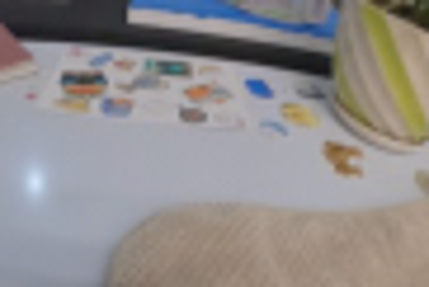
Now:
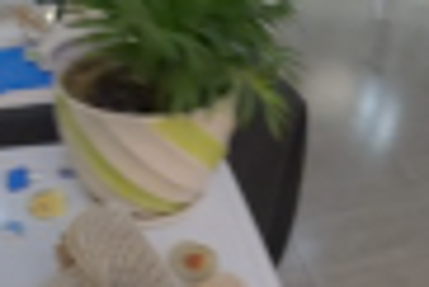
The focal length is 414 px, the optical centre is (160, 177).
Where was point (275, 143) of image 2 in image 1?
hidden
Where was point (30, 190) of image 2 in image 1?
[278, 100]
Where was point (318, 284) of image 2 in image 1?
out of view
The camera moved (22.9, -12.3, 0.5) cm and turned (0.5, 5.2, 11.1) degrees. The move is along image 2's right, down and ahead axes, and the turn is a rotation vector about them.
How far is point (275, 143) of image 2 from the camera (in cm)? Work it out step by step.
In image 1: hidden, so can't triangulate
Estimated depth ≈ 73.7 cm
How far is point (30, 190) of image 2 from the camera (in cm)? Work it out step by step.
In image 1: (278, 100)
Lens distortion: too large to triangulate
Estimated depth ≈ 47.3 cm
